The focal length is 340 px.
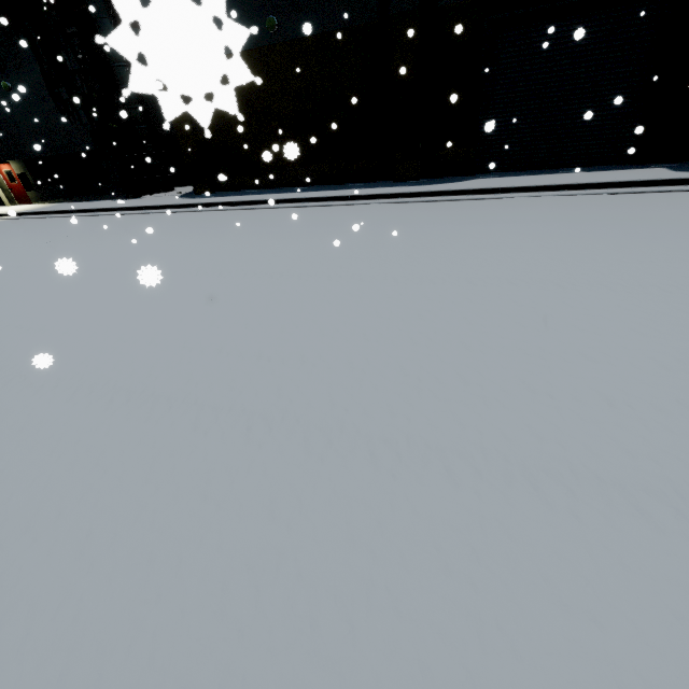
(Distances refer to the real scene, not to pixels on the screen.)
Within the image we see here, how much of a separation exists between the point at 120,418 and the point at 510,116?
48.3 ft

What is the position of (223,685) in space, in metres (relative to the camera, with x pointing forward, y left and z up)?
(1.85, 0.65, -1.83)

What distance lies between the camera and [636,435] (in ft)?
9.46

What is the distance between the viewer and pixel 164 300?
257 inches

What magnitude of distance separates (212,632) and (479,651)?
1.53 meters

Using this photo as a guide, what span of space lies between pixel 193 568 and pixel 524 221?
927cm

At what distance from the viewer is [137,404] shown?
398cm

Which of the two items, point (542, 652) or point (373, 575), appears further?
point (373, 575)

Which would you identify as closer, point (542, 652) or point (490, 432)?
point (542, 652)

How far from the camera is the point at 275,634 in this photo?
2012mm

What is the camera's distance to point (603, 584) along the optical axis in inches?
80.7

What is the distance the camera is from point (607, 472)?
2.65 m

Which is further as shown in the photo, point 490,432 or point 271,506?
point 490,432

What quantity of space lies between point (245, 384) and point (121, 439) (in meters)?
1.33

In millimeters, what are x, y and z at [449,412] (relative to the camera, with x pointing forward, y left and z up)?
(3332, -1015, -661)

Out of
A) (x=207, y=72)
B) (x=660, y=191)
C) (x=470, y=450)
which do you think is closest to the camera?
(x=207, y=72)

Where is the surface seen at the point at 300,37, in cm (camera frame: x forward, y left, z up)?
(1264, 160, 1128)

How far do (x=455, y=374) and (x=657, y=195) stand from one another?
9.72 meters

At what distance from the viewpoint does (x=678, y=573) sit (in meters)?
2.05

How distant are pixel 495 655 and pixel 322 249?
24.9 feet

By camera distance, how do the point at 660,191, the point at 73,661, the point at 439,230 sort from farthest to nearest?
1. the point at 660,191
2. the point at 439,230
3. the point at 73,661

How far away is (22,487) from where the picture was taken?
3.13m

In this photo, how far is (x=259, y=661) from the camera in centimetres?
192
